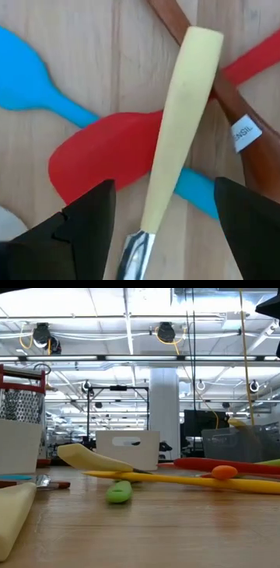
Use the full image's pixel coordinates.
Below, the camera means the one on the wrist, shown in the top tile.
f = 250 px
### In which direction and by how much should the end effector translate sideways to align with the cream-handled knife at pixel (178, 127) in cm?
0.6 cm right, approximately.

### Give the depth of the cream-handled knife at pixel (178, 127) relative to the camera. I need it in cm.
It's about 10.6 cm away.

